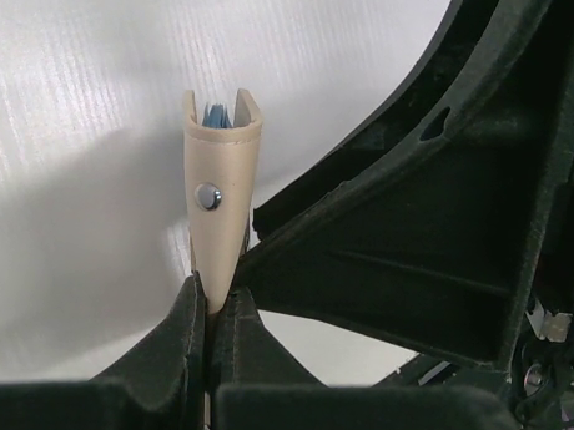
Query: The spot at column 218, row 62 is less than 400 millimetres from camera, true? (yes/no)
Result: Yes
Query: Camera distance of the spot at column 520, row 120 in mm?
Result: 108 millimetres
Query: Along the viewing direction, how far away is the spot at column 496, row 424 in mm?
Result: 34 millimetres
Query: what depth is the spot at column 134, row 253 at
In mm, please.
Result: 208 millimetres
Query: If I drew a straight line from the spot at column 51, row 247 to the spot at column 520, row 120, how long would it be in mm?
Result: 167 millimetres
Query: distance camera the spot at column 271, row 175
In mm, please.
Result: 251 millimetres
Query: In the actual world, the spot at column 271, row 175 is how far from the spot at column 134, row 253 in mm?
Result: 81 millimetres
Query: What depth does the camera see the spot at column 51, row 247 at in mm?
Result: 187 millimetres
